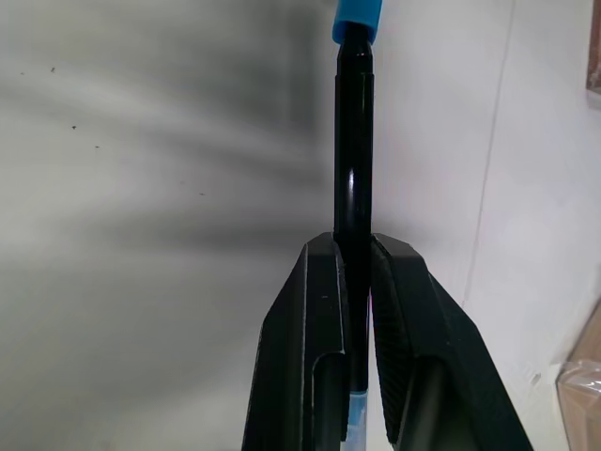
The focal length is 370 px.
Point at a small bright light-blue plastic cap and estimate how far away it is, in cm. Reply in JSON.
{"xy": [363, 13], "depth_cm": 9.3}
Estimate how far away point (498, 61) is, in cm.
23.8
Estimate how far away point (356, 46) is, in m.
0.093
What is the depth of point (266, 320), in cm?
6.7
